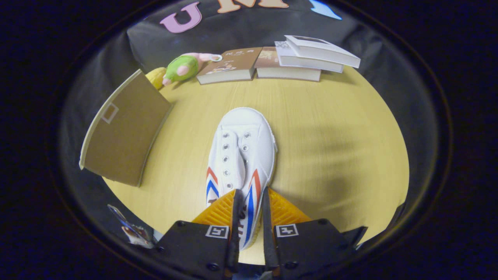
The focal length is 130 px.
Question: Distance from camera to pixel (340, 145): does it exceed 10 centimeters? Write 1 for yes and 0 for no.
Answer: 1

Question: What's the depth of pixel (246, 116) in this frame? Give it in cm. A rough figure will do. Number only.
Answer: 19

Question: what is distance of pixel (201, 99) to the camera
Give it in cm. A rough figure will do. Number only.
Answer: 30

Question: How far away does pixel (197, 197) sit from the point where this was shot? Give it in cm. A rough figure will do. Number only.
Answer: 19

